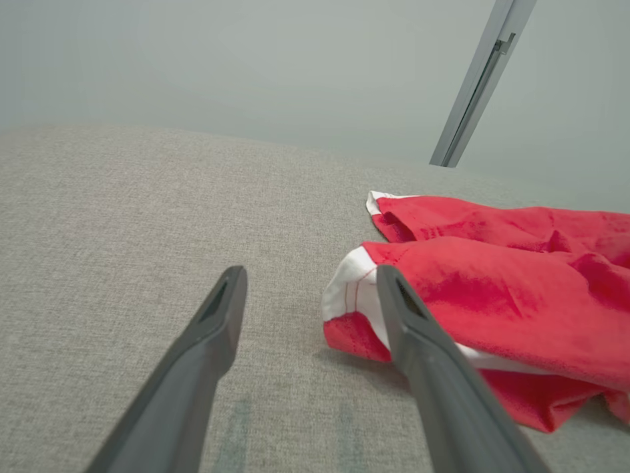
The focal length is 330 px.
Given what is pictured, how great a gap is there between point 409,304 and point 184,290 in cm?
14.7

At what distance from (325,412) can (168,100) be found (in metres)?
0.652

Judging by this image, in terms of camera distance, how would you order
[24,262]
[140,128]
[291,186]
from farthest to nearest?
[140,128], [291,186], [24,262]

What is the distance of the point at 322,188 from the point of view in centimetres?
30.5

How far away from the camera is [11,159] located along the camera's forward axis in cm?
28.5

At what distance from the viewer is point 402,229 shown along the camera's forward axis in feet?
0.837

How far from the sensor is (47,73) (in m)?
0.596

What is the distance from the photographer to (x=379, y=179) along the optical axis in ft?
1.119

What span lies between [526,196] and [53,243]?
1.437 feet

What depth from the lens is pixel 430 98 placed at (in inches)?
24.63

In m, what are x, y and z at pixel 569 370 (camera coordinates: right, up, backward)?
(0.104, -0.055, -0.133)

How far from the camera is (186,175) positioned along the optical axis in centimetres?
29.3

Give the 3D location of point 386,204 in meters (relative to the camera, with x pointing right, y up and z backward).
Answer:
(0.059, 0.026, -0.274)

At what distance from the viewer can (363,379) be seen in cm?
16.9

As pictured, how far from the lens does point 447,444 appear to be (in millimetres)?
59

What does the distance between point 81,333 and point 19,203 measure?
14.1 centimetres

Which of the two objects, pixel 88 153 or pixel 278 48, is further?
pixel 278 48

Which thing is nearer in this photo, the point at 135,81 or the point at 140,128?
the point at 140,128

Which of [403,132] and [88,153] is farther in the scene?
[403,132]

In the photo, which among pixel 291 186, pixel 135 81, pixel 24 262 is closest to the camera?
pixel 24 262

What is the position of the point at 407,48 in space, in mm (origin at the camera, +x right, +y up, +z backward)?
(163, 331, -571)

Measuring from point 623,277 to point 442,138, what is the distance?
56.6 cm

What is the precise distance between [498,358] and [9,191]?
342 millimetres
